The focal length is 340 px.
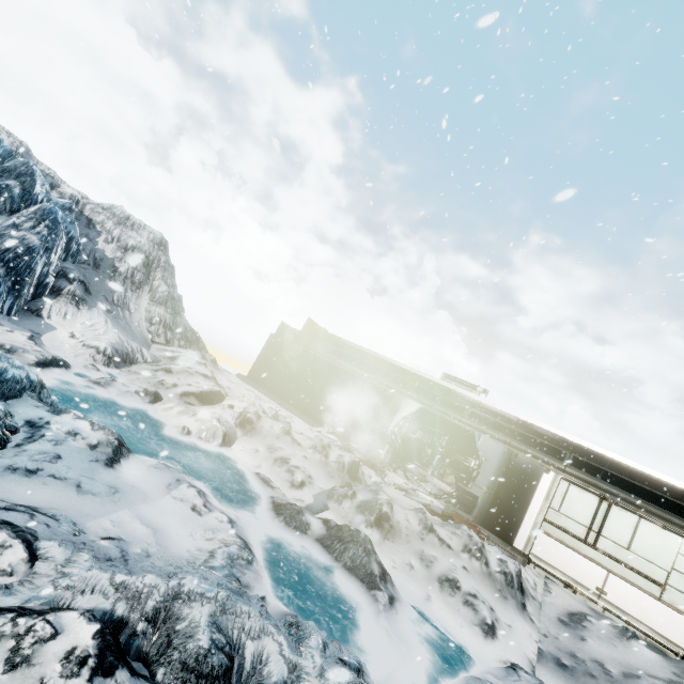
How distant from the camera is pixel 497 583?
7910mm

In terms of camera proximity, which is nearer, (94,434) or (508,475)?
(94,434)

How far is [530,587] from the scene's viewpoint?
8.88 metres

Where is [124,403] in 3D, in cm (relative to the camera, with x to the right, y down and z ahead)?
(-566, 160, 890)

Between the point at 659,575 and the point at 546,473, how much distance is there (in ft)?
11.0

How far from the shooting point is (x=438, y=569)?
25.0 ft

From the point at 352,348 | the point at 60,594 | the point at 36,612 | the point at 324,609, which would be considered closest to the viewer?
the point at 36,612

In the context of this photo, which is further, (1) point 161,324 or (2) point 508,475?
(1) point 161,324

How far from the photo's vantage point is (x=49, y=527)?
365cm

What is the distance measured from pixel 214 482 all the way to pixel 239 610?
4.63 metres

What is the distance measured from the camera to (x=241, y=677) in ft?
9.96

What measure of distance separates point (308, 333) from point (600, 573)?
1600 centimetres

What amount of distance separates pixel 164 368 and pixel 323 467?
6.65 metres

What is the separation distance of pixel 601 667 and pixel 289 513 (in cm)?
667

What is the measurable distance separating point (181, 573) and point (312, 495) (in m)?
5.47

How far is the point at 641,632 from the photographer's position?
8938 mm

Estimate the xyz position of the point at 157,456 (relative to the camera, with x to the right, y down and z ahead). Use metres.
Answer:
(-3.95, 2.46, 7.32)

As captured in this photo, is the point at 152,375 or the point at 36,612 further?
the point at 152,375

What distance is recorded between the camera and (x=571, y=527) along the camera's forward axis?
33.9 ft

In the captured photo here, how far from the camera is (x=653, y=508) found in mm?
10102

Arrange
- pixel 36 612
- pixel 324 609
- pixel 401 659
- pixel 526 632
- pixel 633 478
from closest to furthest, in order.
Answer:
pixel 36 612 < pixel 401 659 < pixel 324 609 < pixel 526 632 < pixel 633 478

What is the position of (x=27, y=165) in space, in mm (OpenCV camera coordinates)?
(-12237, -6877, 13297)

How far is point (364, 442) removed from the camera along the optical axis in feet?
47.3
